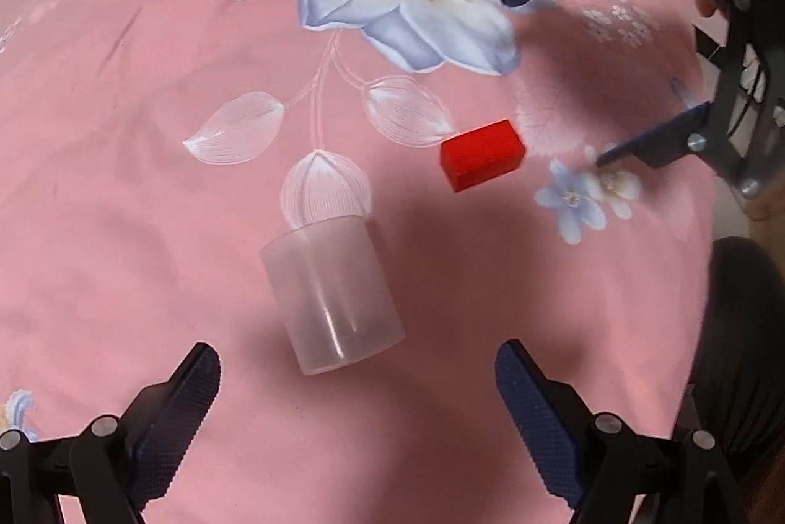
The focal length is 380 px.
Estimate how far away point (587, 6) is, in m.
0.230
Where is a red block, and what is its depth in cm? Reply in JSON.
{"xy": [478, 156], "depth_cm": 17.2}
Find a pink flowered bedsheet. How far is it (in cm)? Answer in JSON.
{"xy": [220, 53], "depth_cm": 22.2}
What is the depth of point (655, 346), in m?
0.161
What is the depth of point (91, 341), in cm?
18.1
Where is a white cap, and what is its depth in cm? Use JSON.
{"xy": [326, 279], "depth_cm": 14.6}
